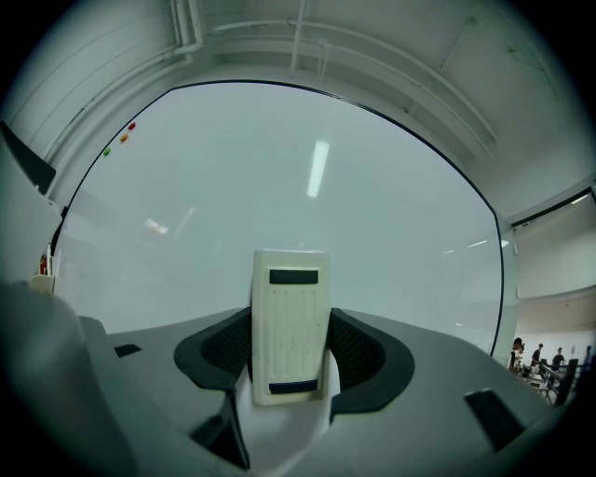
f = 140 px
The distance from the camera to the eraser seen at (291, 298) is 83 millimeters.
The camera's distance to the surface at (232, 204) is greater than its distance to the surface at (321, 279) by 43 millimeters.
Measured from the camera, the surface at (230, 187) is 141 millimeters away.
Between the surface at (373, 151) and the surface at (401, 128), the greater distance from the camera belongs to the surface at (401, 128).
